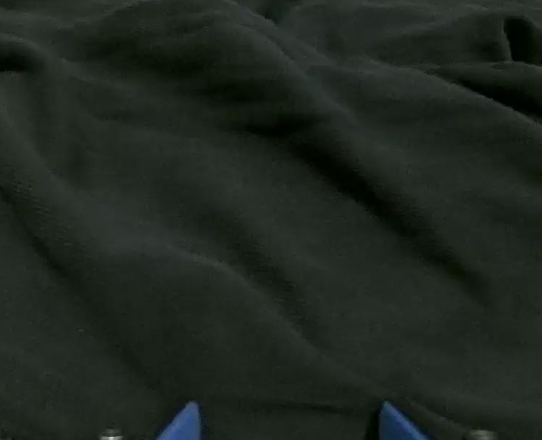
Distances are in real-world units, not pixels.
How far is it from pixel x=190, y=117 over to pixel x=405, y=160?

8 centimeters

Which one is less deep in the scene, pixel x=405, y=160 or pixel x=321, y=350?

Pixel x=321, y=350

pixel x=443, y=180 further than 47 centimeters from cam
(Y/N)

N

Need the farther of pixel x=244, y=184 and pixel x=390, y=63 from the camera.

Pixel x=390, y=63

Can you tell how far pixel x=190, y=117 is from the camera?

21 centimeters

Depth estimate for pixel x=161, y=124, please.

20 centimeters

